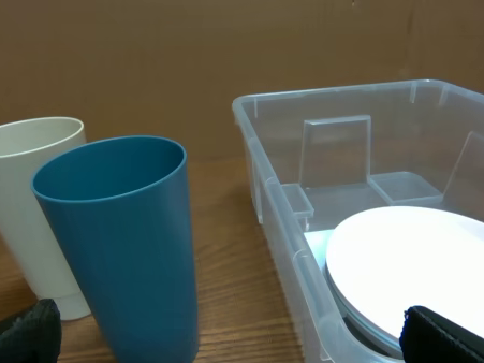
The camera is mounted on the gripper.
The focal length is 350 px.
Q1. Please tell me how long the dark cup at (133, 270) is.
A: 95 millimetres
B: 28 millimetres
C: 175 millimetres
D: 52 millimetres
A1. C

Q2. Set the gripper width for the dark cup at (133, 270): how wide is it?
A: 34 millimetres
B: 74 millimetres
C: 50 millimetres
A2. B

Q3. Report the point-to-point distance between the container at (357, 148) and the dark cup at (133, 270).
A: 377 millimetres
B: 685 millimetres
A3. A

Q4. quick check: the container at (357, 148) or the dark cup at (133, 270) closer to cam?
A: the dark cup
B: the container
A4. A

